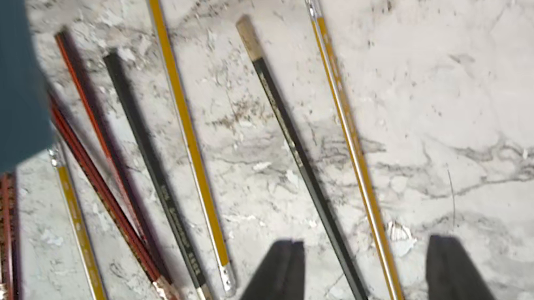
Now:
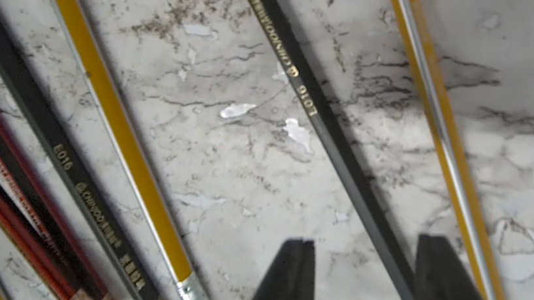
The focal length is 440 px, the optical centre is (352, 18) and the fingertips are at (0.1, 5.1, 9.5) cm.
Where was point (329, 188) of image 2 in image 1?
[307, 207]
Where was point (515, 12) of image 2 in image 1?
[390, 118]
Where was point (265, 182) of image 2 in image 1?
[273, 206]
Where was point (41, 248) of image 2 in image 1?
[143, 250]
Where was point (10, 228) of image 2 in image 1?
[128, 237]
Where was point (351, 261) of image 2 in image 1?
[317, 251]
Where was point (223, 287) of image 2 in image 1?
[245, 273]
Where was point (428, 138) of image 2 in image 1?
[354, 179]
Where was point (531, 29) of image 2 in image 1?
[397, 125]
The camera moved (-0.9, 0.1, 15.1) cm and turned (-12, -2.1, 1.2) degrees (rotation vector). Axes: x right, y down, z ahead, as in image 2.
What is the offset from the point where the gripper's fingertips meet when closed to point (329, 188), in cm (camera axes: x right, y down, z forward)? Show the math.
Same point in image 1: (307, 207)
Lens distortion: small, but non-square pixels can throw off triangulation
Depth by eye ≈ 13.8 cm
Right of the camera ≈ -0.7 cm
Down from the camera ≈ 5.0 cm
Offset = (right, down, depth) - fingertips = (-0.7, 5.0, 13.8) - (0.1, 5.1, 9.5) = (-0.8, -0.1, 4.3) cm
If I closed now, would that point be between the fingertips? no
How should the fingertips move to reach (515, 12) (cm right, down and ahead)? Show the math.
Same point in image 1: (390, 118)
Lens distortion: small
Without the rotation = (390, 118) rotated by (12, 2.1, -1.2) degrees = (406, 23)
Shift in x = 406 - 515 = -109 px
Pixels from centre = 406 - 352 = 54 px
Depth = (focal length * move right - pixels from centre * move ahead) / shift = (440 * (-0.9) - 54 * 15.1) / (-109) = (-396 - 815.4) / (-109) = -1211.4 / (-109) = 11.1 cm
Right of the camera = (x - centre x) * depth / focal length = (515 - 352) * 11.1 / 440 = 4.1 cm
Down from the camera = (y - centre y) * depth / focal length = (12 - 18) * 11.1 / 440 = -0.2 cm
Offset = (right, down, depth) - fingertips = (4.1, -0.2, 11.1) - (0.1, 5.1, 9.5) = (4.0, -5.3, 1.6) cm
If I closed now, would that point be between the fingertips? no
